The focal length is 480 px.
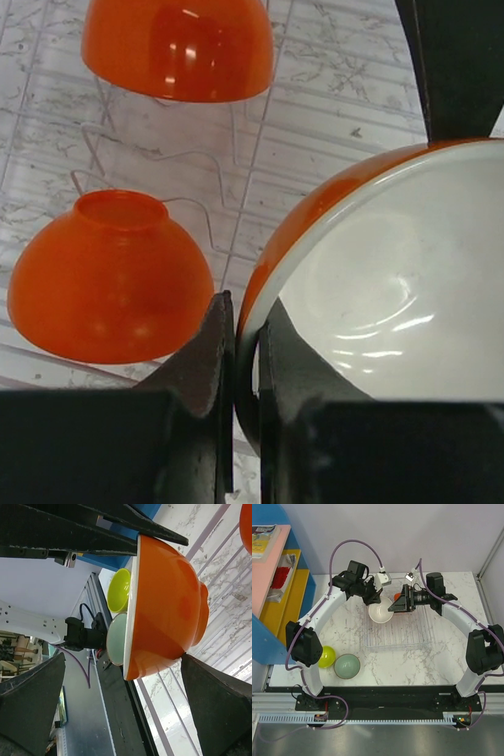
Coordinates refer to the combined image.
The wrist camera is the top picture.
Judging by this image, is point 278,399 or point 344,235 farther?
point 344,235

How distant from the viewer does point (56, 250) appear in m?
0.235

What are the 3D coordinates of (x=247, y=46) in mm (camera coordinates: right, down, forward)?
(-2, -108, 249)

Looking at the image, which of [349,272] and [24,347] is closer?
[349,272]

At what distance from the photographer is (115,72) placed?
239mm

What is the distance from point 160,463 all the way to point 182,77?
0.227m

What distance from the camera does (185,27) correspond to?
0.232m

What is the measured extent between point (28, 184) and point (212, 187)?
138mm

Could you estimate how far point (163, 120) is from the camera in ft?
1.138

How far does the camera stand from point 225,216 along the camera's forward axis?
0.345 m

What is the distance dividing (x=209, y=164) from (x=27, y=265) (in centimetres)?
15.0

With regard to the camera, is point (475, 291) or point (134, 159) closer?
point (475, 291)

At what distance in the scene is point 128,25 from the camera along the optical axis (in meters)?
0.232

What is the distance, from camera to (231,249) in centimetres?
34.4

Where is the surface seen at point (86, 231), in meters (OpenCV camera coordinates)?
(-0.080, -0.010, 0.232)

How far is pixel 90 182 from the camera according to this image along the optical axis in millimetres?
352

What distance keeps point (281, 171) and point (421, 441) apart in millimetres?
317
